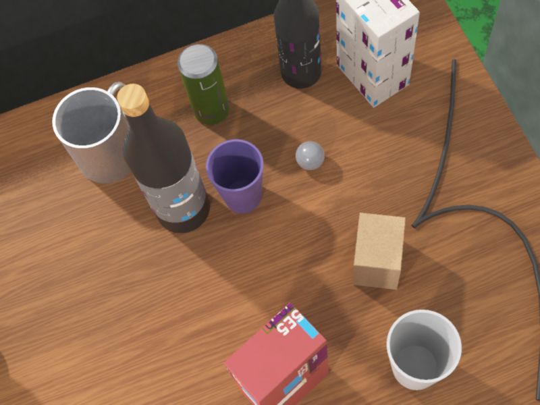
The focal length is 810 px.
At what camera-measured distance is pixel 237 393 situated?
1015 millimetres

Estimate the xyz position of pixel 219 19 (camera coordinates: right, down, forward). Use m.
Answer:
(-0.096, -0.347, 1.531)

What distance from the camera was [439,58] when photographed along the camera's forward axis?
3.882 ft

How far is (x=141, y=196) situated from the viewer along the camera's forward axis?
3.721ft

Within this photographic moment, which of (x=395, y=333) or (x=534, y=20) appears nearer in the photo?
(x=395, y=333)

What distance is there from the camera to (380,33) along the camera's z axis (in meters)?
1.002

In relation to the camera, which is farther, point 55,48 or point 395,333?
point 55,48

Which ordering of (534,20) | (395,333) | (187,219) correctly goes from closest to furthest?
(395,333) < (187,219) < (534,20)

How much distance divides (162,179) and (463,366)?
17.20 inches

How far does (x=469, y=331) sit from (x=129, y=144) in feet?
1.583

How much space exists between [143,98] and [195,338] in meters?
0.351

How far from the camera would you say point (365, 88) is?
1143mm

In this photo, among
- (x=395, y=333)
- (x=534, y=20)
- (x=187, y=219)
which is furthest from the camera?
(x=534, y=20)

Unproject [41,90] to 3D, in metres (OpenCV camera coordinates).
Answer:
(-0.430, -0.210, 1.523)

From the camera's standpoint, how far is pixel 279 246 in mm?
1088

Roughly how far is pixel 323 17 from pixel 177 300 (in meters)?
0.483

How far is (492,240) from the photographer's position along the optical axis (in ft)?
3.501

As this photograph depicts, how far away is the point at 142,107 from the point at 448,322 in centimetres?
41.5

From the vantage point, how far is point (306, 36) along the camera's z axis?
1066 millimetres

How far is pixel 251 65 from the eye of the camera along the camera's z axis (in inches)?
47.42

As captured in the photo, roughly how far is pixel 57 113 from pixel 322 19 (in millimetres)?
425

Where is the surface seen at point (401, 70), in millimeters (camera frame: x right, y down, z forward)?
(181, -182, 1115)

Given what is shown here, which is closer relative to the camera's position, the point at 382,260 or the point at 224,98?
the point at 382,260
